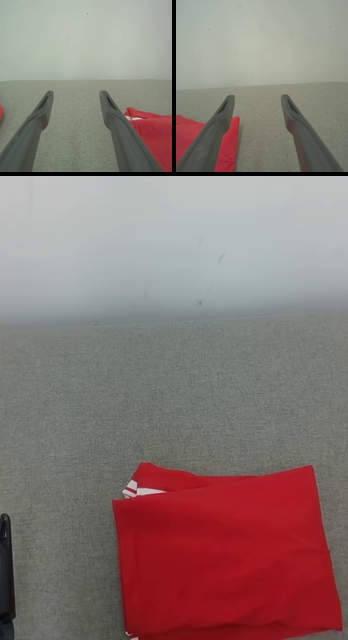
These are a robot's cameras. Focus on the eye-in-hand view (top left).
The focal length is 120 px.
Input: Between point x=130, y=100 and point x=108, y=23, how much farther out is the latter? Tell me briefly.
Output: Point x=108, y=23 is 176 millimeters farther back.
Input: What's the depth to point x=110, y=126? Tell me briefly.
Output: Roughly 82 millimeters from the viewpoint.
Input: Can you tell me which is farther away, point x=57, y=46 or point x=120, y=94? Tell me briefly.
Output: point x=57, y=46
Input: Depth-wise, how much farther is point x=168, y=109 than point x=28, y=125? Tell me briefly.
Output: 253 millimeters, approximately.
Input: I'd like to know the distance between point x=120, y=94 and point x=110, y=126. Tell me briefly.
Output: 295 millimeters
